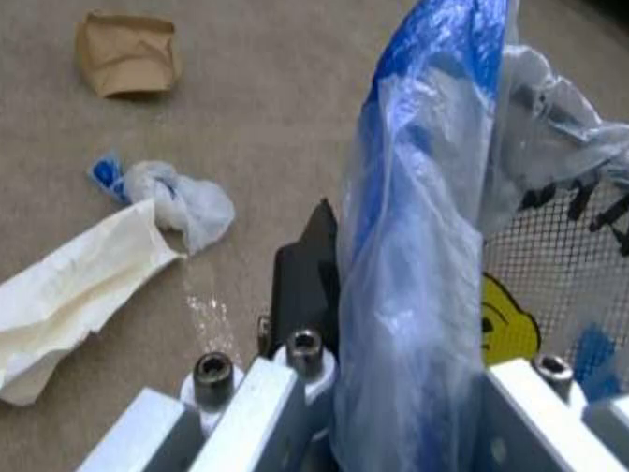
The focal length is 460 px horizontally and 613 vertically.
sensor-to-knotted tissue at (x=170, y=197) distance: 564 millimeters
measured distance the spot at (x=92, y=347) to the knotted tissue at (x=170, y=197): 167 millimeters
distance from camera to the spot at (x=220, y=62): 882 millimeters
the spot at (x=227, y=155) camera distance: 716 millimeters
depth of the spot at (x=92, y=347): 461 millimeters
